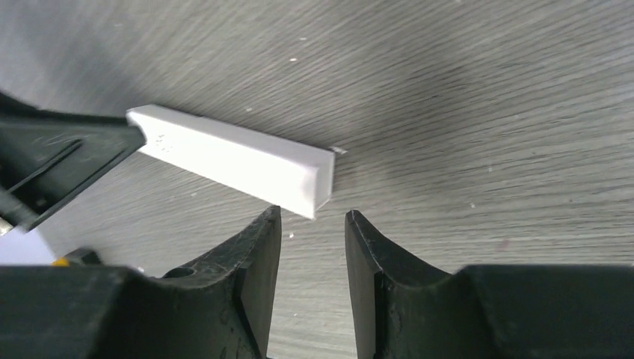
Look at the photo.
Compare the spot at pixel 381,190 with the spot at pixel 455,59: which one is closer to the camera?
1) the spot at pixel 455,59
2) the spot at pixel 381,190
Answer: 1) the spot at pixel 455,59
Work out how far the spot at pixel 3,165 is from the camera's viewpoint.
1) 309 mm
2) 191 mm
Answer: 2) 191 mm
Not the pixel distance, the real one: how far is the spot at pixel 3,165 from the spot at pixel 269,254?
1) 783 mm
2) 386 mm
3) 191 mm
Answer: 3) 191 mm
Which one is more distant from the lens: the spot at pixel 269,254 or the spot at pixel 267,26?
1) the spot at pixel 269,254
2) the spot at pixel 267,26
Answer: 2) the spot at pixel 267,26
